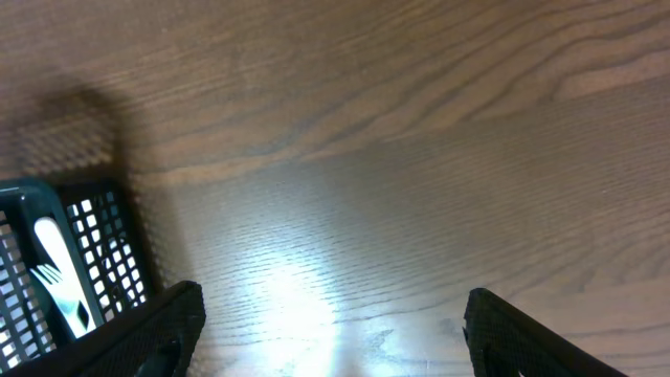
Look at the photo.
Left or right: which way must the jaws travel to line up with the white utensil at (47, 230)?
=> left
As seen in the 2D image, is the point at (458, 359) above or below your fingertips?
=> below
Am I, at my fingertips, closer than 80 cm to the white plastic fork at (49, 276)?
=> yep
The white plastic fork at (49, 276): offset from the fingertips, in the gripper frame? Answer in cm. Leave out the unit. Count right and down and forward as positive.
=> [-26.9, 13.9, 18.1]
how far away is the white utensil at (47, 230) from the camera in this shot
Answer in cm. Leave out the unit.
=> 31.3
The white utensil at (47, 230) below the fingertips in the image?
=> nope
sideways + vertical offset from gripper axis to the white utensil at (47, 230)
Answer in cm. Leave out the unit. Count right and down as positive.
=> [-26.6, 9.6]
